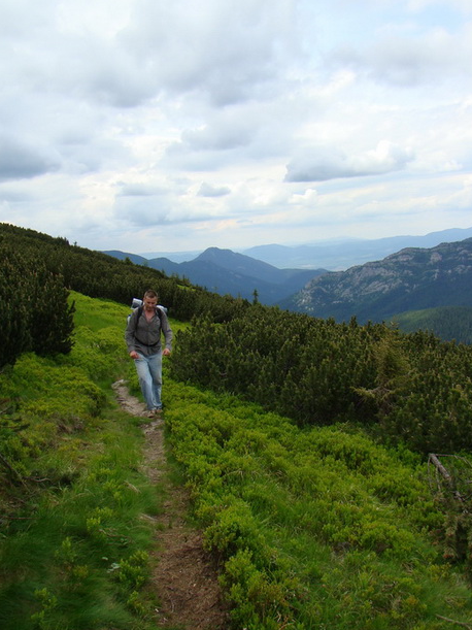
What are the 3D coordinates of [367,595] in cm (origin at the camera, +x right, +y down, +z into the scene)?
(136, 291, 412)

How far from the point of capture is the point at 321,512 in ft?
18.5

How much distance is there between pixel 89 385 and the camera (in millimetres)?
9613

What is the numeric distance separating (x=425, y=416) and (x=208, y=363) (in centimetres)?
556

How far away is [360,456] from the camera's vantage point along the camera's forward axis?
296 inches

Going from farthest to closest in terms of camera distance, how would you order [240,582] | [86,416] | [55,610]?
[86,416] → [240,582] → [55,610]

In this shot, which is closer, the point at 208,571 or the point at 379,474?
the point at 208,571

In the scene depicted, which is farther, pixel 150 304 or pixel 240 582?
pixel 150 304

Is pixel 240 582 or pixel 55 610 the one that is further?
pixel 240 582

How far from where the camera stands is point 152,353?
9575mm

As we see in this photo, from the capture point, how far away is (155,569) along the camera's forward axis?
14.3 ft

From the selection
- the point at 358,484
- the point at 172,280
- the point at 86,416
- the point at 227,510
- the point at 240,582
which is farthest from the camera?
the point at 172,280

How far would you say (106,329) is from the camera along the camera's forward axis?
15.9 metres

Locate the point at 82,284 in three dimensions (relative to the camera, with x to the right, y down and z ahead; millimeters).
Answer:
(-8771, -1745, 23350)

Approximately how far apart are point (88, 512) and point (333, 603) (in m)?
2.83

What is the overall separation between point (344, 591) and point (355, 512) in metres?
1.57

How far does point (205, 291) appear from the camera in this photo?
1243 inches

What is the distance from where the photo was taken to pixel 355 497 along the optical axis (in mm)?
6123

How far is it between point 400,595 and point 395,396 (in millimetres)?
5471

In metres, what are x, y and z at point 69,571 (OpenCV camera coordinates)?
(-1.56, 2.41, 3.77)

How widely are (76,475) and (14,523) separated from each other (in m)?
1.32

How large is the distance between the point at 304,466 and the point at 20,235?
2944 cm

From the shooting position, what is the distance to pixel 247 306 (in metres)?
23.9
